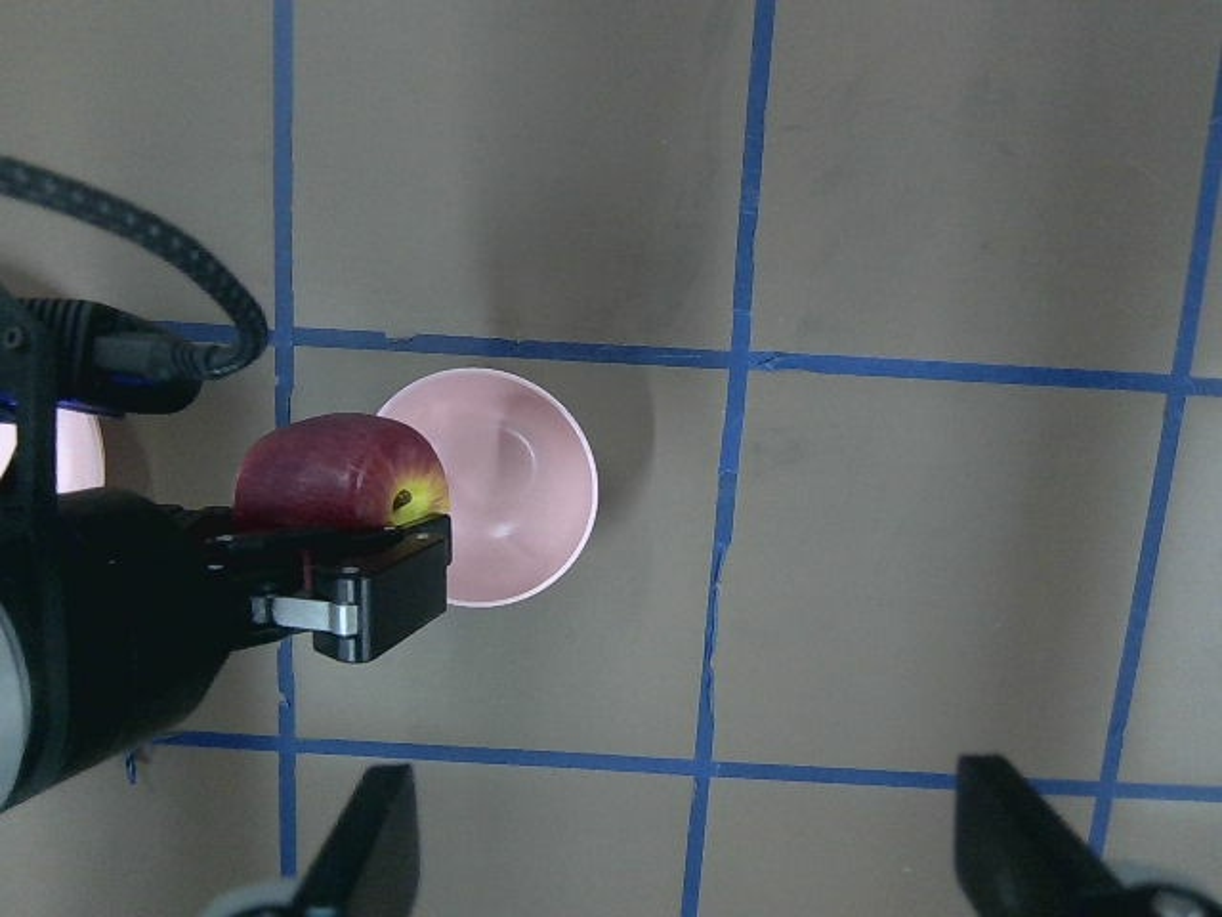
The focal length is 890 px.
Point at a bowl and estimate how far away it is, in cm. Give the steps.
Position in the image: (510, 447)
Opposite edges: (461, 369), (543, 587)
Span in the image = √((543 − 461)² + (587 − 369)²) = 233 px
True span ≈ 11.6 cm
Depth = focal length × true span ÷ span in the image = 890 × 11.6 ÷ 233 = 44.3 cm
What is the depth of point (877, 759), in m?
0.515
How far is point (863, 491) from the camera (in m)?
0.487
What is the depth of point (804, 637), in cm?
50.3
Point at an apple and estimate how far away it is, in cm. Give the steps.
Position in the image: (333, 469)
Opposite edges: (239, 472), (441, 469)
Span in the image = √((441 − 239)² + (472 − 469)²) = 202 px
True span ≈ 6.8 cm
Depth = focal length × true span ÷ span in the image = 890 × 6.8 ÷ 202 = 30.0 cm
